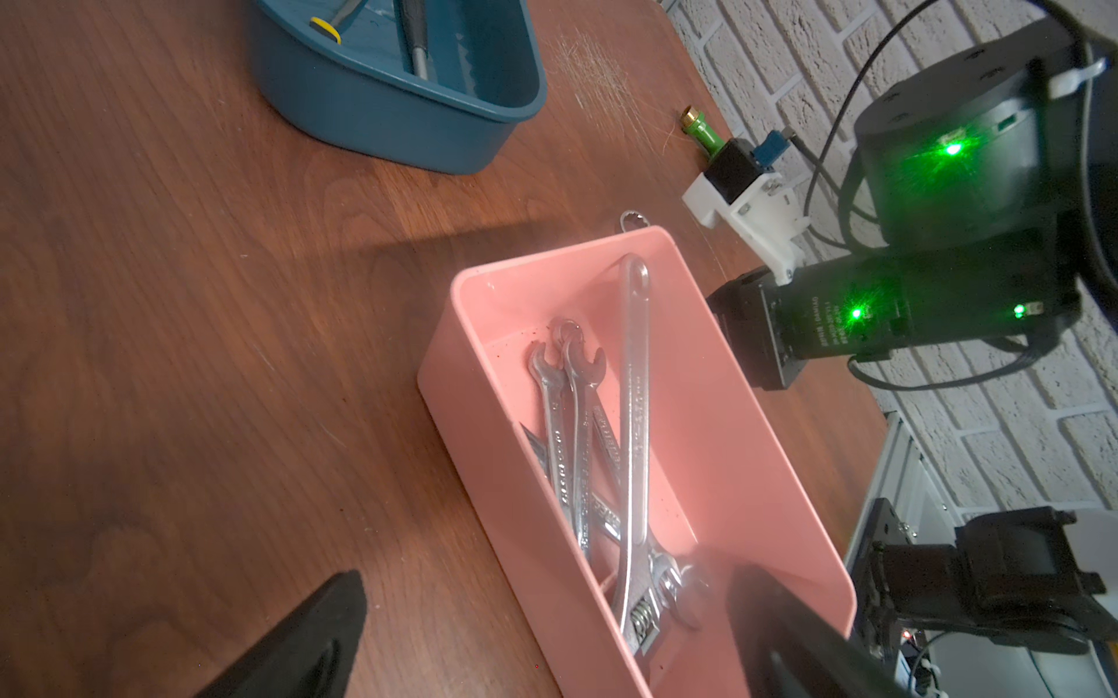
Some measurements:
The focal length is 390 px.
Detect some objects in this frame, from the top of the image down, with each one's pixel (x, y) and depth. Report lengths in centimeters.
1. blue plastic bin: [361, 93], 19.3 cm
2. silver metal wrench: [563, 328], 26.5 cm
3. silver metal wrench: [584, 376], 26.0 cm
4. silver metal wrench: [552, 381], 24.6 cm
5. pink plastic bin: [722, 481], 25.6 cm
6. silver metal wrench: [610, 523], 23.9 cm
7. silver metal wrench: [636, 604], 22.7 cm

